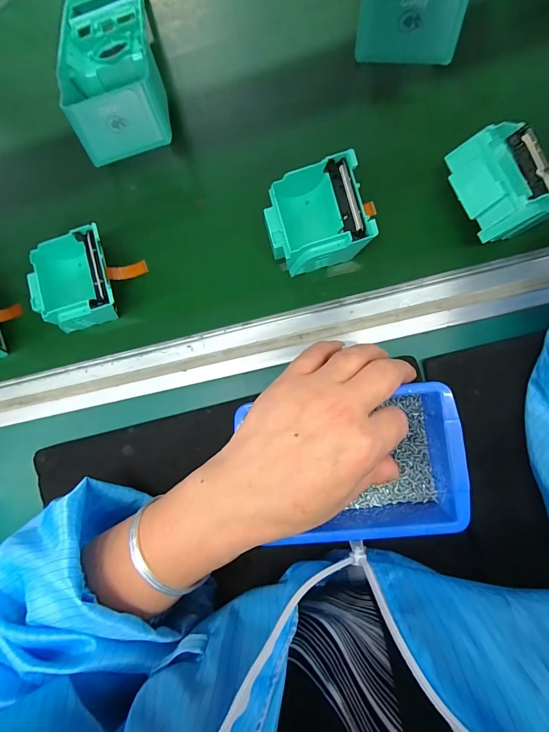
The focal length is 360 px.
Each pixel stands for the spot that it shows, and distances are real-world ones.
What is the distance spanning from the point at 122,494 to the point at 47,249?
223 millimetres

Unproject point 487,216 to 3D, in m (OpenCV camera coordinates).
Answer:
(0.153, -0.107, 0.255)

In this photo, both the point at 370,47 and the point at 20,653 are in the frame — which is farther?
the point at 370,47

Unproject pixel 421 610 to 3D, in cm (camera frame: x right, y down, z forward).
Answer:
(7.7, 12.8, 18.6)

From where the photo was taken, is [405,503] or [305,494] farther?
[405,503]

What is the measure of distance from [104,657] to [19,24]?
0.588m

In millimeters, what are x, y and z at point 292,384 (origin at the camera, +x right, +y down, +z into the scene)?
(12, 12, 225)

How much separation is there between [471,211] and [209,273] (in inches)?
9.45

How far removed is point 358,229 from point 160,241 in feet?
0.644

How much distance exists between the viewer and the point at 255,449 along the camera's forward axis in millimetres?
213

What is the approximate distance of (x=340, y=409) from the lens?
210 millimetres

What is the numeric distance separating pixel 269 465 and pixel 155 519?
83 millimetres

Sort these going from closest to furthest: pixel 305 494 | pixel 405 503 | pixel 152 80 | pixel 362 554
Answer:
pixel 305 494
pixel 362 554
pixel 405 503
pixel 152 80

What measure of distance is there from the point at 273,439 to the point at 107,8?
43.9cm

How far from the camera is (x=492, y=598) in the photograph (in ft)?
0.640

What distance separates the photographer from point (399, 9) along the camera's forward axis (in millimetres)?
269

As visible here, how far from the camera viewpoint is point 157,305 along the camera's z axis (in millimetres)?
365

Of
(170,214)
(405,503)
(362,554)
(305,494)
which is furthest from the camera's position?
(170,214)

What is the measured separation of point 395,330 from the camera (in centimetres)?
29.4

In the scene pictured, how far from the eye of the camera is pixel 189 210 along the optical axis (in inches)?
14.10

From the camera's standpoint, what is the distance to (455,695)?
15.2 centimetres

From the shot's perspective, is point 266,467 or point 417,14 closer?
point 266,467

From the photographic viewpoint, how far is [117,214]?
0.352 m
